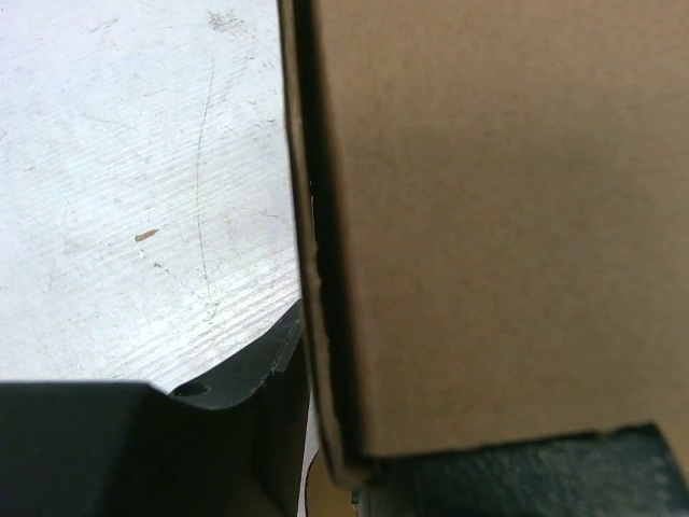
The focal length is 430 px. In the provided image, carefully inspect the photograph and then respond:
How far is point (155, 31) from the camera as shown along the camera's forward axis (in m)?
0.236

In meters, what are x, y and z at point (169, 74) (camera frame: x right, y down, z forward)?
(-0.096, -0.104, 0.232)

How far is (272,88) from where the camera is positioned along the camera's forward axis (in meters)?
0.236

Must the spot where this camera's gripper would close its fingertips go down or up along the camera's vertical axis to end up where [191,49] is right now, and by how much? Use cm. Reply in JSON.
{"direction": "up", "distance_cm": 13.7}

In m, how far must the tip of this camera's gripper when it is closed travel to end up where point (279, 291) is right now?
0.075

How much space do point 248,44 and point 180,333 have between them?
0.164 meters

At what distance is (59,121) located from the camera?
0.223m

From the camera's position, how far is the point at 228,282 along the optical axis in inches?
8.56

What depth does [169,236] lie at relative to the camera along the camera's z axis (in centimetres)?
21.9

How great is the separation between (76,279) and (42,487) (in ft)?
0.706

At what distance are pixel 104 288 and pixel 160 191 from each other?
0.057 meters

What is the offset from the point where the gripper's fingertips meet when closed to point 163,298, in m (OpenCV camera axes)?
(-0.086, 0.001, 0.064)

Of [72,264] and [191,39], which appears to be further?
[191,39]

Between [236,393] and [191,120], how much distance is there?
0.646 ft

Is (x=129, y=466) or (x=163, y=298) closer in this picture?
(x=129, y=466)

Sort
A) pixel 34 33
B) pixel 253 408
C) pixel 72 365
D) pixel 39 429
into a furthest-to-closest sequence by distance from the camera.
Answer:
1. pixel 34 33
2. pixel 72 365
3. pixel 253 408
4. pixel 39 429

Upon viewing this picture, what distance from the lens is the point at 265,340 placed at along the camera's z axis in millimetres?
105

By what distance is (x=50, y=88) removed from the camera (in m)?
0.226

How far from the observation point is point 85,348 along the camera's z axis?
0.207 m

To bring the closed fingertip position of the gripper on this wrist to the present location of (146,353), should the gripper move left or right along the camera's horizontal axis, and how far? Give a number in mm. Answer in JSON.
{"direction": "left", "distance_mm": 92}

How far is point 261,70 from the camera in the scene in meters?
0.237

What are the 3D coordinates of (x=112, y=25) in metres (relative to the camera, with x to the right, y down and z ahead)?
(-0.129, -0.133, 0.234)

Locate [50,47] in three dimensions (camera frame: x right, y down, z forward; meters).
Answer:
(-0.160, -0.118, 0.229)

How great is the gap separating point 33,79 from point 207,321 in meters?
0.162

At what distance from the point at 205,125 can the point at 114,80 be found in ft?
0.184

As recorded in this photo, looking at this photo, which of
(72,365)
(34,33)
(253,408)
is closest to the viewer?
(253,408)

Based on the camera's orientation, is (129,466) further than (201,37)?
No
